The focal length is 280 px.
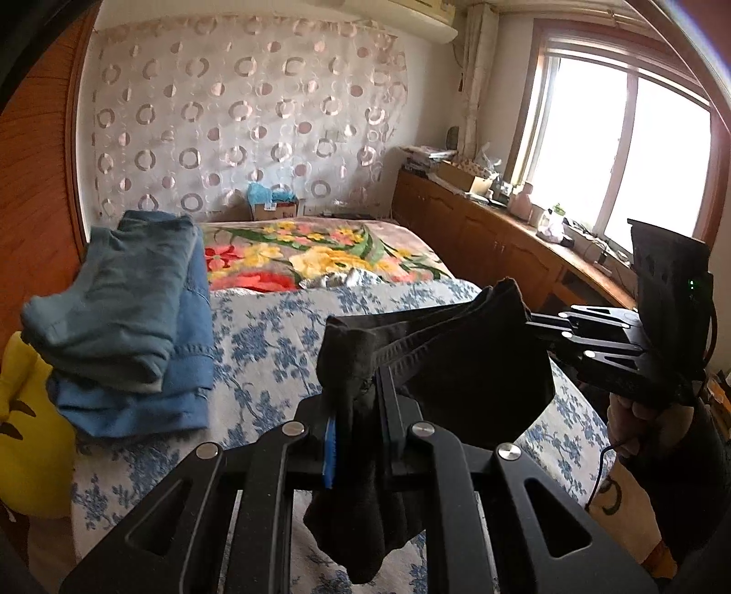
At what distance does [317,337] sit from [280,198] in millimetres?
1620

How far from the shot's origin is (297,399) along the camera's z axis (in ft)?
0.87

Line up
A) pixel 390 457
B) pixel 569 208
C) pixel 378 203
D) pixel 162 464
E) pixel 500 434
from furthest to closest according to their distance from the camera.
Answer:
pixel 378 203
pixel 569 208
pixel 162 464
pixel 500 434
pixel 390 457

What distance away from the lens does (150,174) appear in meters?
1.26

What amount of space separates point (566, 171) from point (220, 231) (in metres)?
2.00

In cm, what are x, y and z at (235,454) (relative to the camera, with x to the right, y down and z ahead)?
(-3.5, 4.2, 6.8)

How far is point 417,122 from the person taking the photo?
69.55 inches

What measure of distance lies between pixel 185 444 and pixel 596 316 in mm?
342

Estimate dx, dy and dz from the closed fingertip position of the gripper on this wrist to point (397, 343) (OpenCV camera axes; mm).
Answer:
(21, -16, 18)

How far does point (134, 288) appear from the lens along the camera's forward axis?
0.17 meters

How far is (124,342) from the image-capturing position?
0.457 ft

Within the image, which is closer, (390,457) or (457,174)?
(390,457)

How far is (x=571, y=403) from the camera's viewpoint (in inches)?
12.32

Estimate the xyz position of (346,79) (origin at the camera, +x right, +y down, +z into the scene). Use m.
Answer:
(-0.075, -1.506, 1.405)

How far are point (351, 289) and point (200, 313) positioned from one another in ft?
0.81

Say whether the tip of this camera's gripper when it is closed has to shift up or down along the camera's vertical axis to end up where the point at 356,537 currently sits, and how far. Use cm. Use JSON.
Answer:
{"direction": "down", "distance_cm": 5.7}

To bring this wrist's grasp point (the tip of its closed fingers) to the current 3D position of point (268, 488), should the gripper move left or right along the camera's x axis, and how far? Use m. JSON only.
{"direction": "left", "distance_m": 0.020}

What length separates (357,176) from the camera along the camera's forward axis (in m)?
1.87

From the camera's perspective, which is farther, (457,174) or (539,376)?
(457,174)

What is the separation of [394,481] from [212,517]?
0.05 m

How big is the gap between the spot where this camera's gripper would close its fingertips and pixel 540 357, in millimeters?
123

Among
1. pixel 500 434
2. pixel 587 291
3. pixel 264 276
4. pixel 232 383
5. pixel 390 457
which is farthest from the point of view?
pixel 587 291

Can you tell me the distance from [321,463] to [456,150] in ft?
7.35

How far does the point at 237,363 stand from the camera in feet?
0.93

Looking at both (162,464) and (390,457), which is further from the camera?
(162,464)

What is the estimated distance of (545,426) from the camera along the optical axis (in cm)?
27.9

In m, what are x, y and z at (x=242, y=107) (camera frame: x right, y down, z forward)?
(-0.707, -1.228, 1.292)
